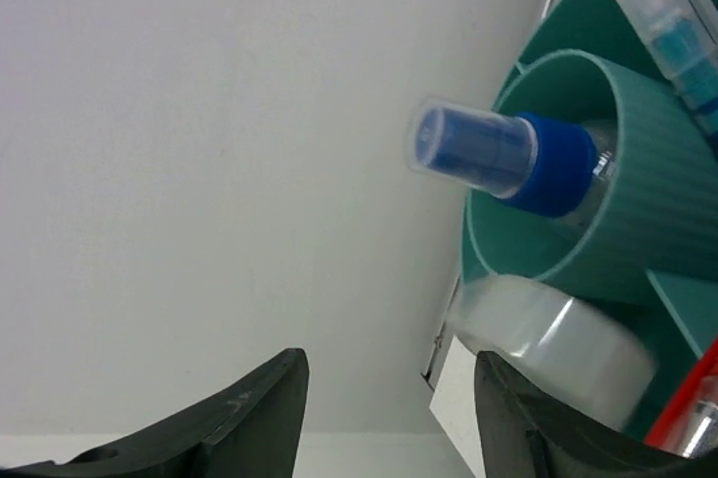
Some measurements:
1. Sideways adjustment for the blue-capped bottle?
That's 3.8 cm right.
2. Determine the left-right offset of the pen at <680, 28> from the fingertips.
Around 6.7 cm right.
3. In the approach direction, what's the distance between the fingertips and the pen at <680, 28>?
Around 3.8 cm to go.
